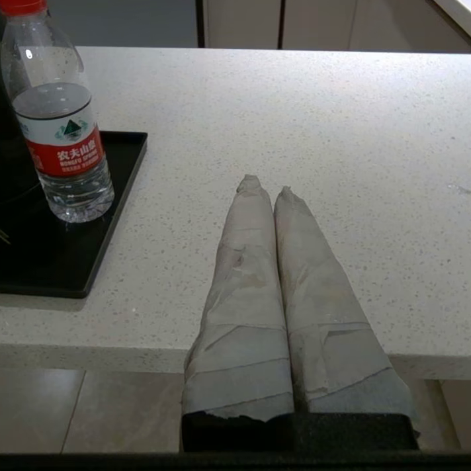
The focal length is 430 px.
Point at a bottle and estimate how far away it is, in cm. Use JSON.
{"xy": [49, 94], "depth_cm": 33.4}
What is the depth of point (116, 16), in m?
1.672
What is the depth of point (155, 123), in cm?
56.4
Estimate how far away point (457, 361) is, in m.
0.335
